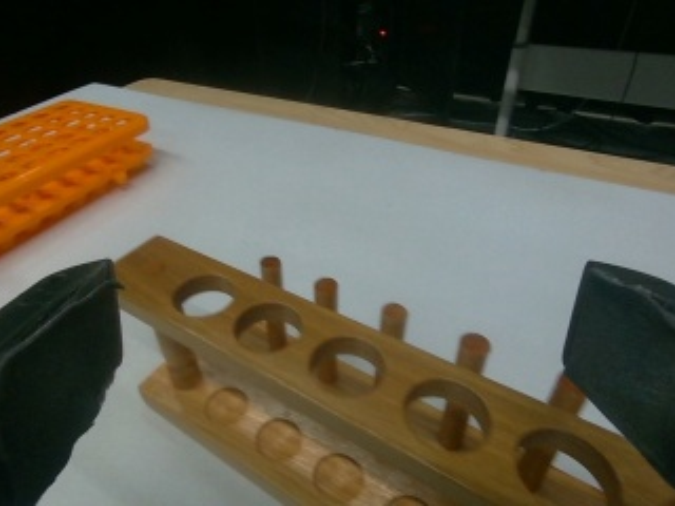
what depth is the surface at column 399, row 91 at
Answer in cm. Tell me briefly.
From the lens, the surface at column 399, row 91 is about 225.4 cm away.

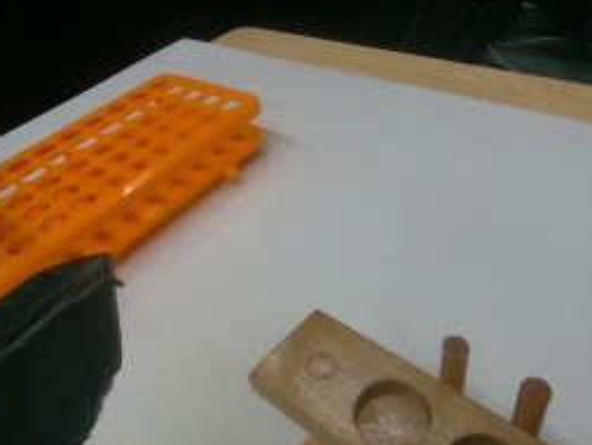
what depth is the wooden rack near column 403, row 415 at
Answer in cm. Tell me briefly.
From the lens, the wooden rack near column 403, row 415 is about 15.0 cm away.

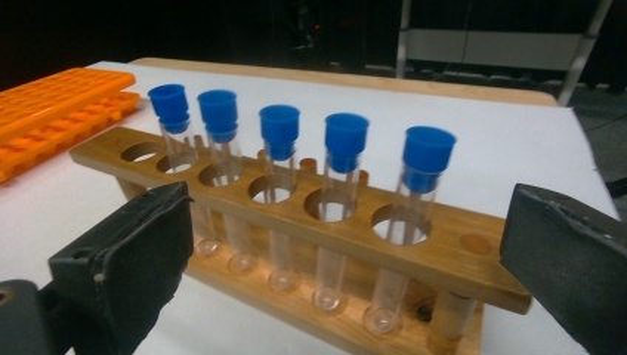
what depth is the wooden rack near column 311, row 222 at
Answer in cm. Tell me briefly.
From the lens, the wooden rack near column 311, row 222 is about 12.9 cm away.

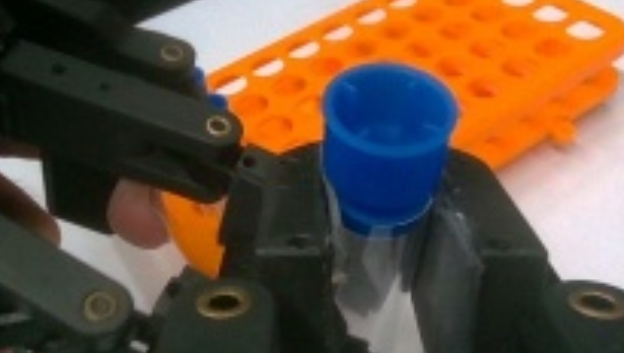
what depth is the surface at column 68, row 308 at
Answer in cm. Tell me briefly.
From the lens, the surface at column 68, row 308 is about 10.7 cm away.

